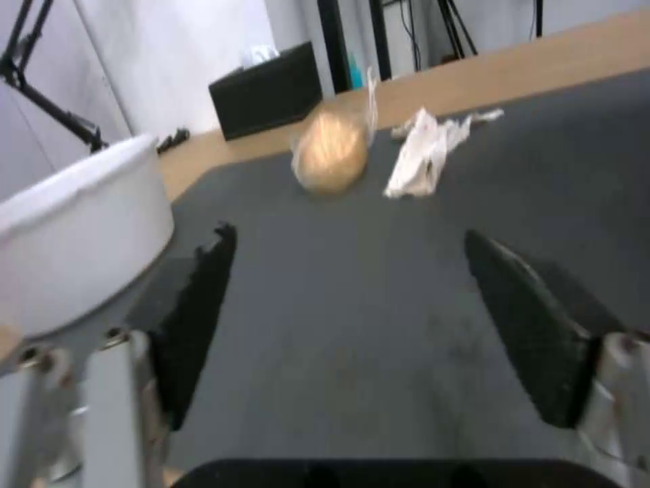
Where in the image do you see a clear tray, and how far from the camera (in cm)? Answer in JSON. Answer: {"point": null, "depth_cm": null}
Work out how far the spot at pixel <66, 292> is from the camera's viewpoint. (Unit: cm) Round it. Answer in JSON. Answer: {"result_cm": 33}
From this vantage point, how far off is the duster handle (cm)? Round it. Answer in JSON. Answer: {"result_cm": null}
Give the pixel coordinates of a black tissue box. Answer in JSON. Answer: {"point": [267, 89]}
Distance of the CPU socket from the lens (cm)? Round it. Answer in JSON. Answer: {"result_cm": null}
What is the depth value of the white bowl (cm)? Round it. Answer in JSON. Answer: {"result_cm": 31}
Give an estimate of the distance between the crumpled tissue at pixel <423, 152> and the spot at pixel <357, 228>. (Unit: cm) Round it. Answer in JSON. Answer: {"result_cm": 10}
